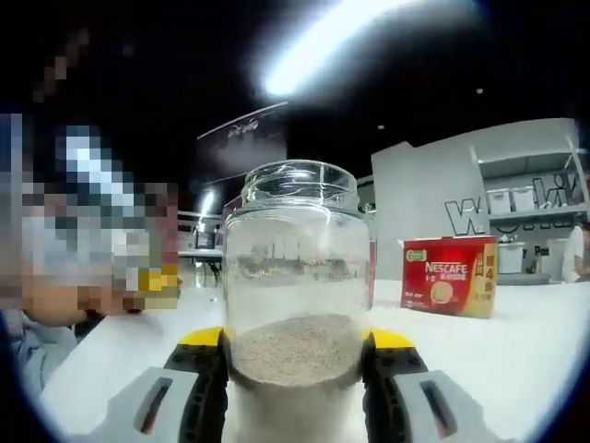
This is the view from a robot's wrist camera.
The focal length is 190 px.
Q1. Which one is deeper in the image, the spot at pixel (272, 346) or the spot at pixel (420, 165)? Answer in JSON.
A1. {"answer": "spot at pixel (420, 165)"}

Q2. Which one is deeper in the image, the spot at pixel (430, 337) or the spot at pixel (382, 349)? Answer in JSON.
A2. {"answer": "spot at pixel (430, 337)"}

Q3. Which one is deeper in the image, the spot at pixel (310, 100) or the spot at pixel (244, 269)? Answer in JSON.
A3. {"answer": "spot at pixel (310, 100)"}

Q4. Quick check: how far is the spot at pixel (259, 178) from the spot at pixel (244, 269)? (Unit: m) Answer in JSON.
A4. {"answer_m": 0.042}

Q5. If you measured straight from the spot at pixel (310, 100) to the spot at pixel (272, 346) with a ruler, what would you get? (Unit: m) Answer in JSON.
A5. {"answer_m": 2.540}

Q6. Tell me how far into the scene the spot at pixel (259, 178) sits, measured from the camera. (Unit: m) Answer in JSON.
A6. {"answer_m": 0.085}

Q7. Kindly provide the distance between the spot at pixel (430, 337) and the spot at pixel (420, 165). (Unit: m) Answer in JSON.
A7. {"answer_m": 2.896}

